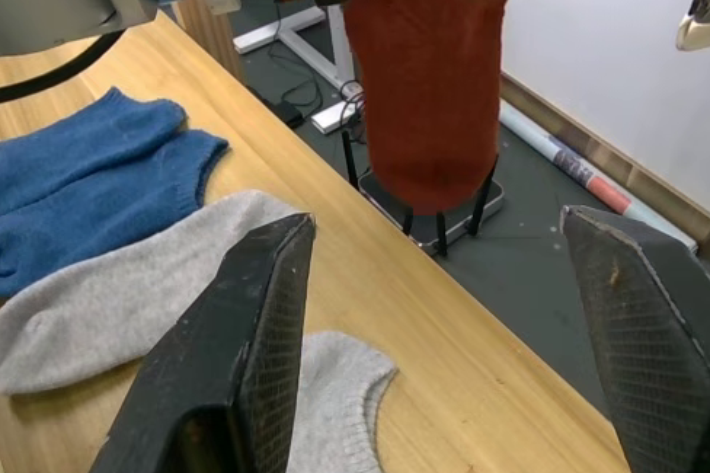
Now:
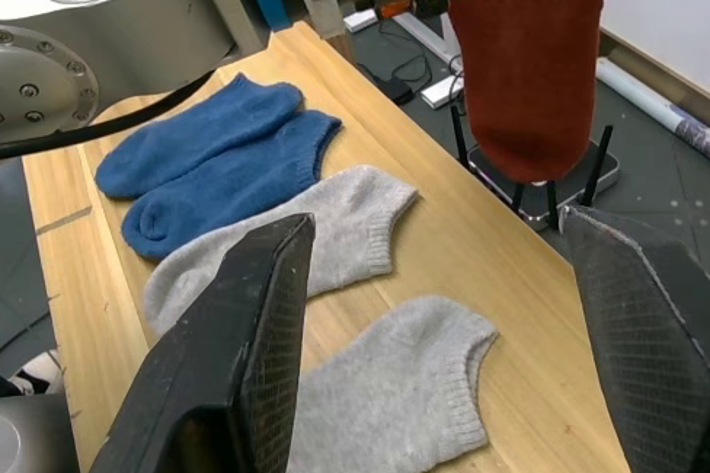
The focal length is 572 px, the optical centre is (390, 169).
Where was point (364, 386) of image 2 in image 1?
hidden
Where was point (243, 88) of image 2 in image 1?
[117, 103]
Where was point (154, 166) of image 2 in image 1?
[4, 189]
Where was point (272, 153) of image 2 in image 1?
[149, 176]
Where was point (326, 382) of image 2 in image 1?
hidden
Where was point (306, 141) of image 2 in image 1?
[188, 164]
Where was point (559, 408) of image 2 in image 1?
[461, 447]
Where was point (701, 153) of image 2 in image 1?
[577, 182]
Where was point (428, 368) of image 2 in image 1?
[322, 413]
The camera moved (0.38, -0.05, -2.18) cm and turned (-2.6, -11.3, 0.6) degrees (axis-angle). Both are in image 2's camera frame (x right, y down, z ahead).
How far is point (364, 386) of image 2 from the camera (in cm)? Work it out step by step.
Match in image 1: hidden, so can't triangulate
Depth by eye ≈ 32.8 cm
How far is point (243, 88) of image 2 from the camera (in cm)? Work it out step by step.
Match in image 1: (117, 103)
Lens distortion: small
Corrected for the turn = (117, 103) rotated by (2.6, 11.3, -0.6) degrees = (243, 84)
Disparity in y = 84 − 88 = -4 px, too small to triangulate
Depth by eye ≈ 54.6 cm
